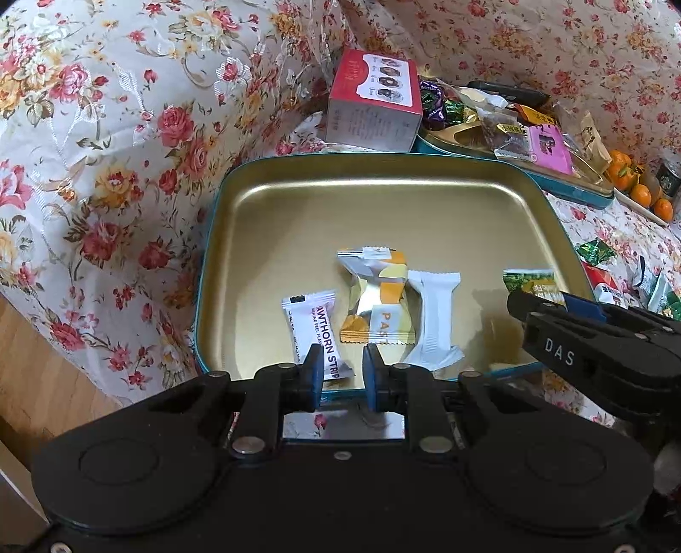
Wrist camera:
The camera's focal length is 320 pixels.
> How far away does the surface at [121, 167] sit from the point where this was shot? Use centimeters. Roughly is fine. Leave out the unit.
13
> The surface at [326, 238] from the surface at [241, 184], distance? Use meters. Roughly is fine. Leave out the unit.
0.10
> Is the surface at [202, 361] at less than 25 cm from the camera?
yes
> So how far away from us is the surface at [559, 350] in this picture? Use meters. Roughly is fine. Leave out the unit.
0.11
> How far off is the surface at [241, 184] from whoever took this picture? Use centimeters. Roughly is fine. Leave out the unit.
27
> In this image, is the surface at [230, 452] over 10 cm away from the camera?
no
